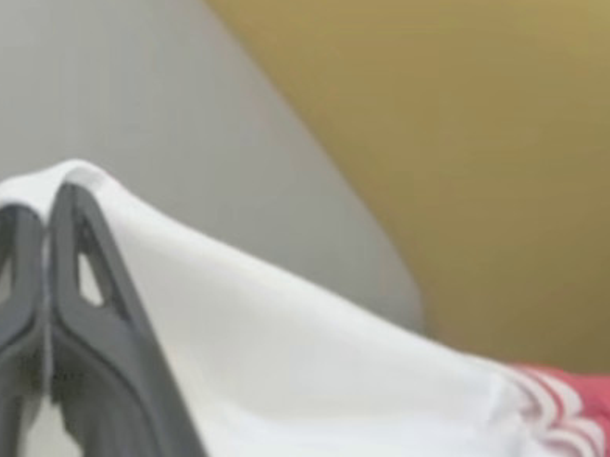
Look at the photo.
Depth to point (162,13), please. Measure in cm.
Maybe 88.1cm.
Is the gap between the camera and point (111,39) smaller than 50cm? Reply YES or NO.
NO
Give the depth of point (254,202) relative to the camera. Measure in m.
The depth is 0.680m.
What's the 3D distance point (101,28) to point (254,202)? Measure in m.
That's roughly 0.255m.
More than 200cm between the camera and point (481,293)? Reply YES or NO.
NO
